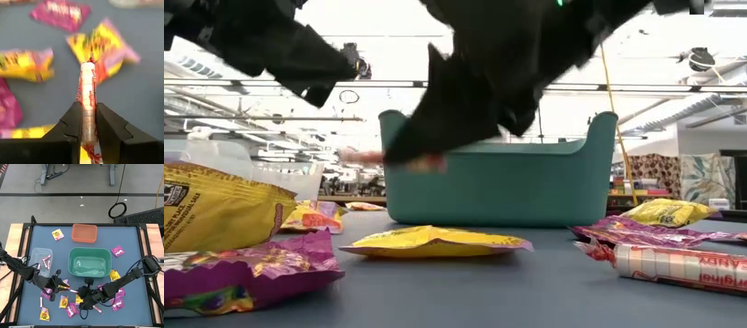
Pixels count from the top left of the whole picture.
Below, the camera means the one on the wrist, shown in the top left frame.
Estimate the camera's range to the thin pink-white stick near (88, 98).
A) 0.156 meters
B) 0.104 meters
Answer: B
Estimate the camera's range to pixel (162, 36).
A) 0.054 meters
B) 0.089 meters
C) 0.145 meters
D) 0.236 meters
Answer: D
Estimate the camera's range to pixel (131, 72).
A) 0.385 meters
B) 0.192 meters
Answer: B
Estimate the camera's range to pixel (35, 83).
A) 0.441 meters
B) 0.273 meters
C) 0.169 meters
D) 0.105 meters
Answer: C
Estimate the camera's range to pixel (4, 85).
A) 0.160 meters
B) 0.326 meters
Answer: A
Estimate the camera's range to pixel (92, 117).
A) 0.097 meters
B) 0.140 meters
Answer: A
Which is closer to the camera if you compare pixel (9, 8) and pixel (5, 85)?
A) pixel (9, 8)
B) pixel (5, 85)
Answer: B
